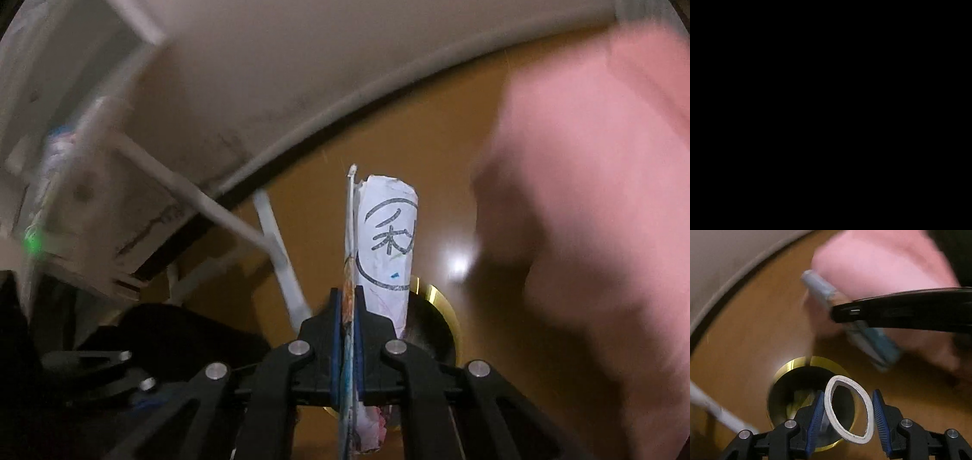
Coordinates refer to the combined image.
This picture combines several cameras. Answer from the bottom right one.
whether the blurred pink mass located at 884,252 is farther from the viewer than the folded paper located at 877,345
Yes.

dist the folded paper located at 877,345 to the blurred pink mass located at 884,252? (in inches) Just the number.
18.8

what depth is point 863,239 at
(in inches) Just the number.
19.4

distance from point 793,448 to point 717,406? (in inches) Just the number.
24.2

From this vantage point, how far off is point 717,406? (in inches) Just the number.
18.2

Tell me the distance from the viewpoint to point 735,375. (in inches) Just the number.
21.8

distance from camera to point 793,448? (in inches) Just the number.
2.5

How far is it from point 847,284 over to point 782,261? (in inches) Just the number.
33.6

